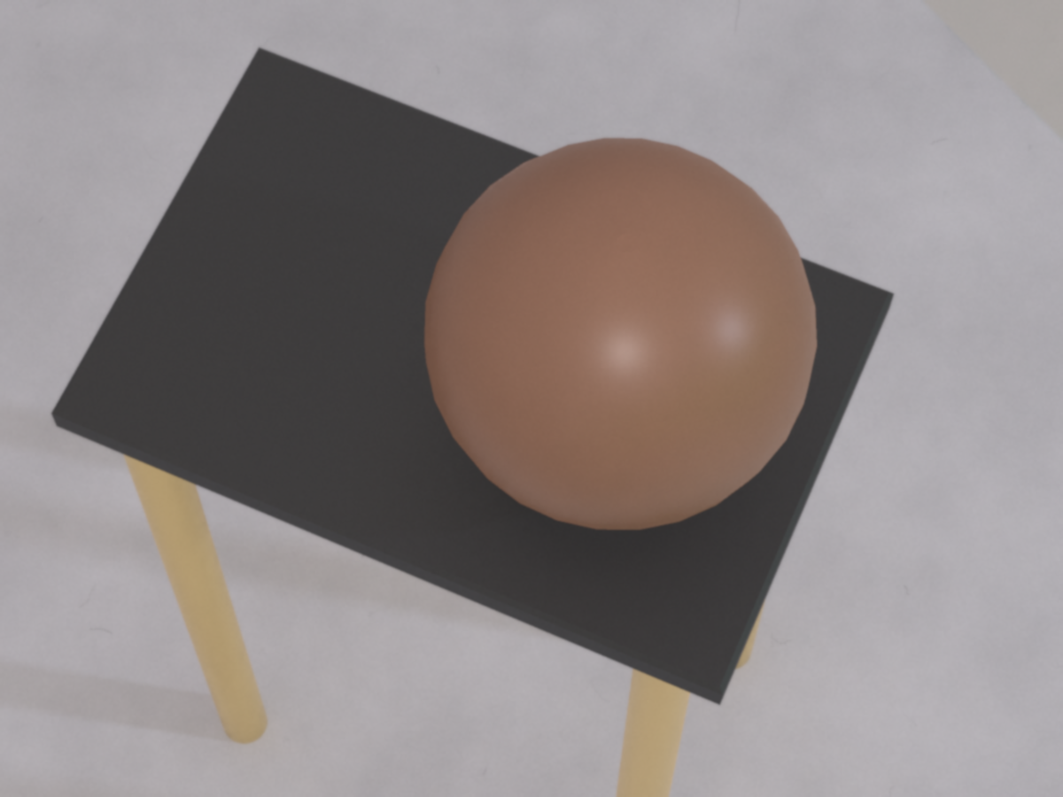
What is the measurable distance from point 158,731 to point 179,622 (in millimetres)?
30

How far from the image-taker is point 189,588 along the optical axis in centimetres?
54.1

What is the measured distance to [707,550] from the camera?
453mm

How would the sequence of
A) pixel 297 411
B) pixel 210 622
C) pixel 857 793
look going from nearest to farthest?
pixel 297 411 → pixel 210 622 → pixel 857 793

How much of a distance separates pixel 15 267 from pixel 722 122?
20.3 centimetres

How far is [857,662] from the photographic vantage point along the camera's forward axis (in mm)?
657

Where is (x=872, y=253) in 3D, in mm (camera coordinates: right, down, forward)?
(95, -40, 706)

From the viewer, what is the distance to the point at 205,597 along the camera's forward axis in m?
0.548

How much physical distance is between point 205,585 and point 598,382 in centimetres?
16.8

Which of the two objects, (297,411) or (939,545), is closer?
(297,411)

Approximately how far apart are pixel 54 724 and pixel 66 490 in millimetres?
65

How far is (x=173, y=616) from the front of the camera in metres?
0.662

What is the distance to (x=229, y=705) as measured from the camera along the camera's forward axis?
0.618 m

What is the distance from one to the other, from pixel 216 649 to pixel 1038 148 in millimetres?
288

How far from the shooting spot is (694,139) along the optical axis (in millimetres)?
721

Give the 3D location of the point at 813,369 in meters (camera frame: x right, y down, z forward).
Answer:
(0.052, -0.005, 0.468)

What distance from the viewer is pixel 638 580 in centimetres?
45.1

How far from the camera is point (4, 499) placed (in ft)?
2.214

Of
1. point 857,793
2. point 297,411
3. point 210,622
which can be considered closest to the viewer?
point 297,411

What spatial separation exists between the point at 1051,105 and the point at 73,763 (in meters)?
1.189

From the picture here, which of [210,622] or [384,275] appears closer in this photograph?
[384,275]

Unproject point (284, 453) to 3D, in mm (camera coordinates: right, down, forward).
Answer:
(-45, 10, 460)
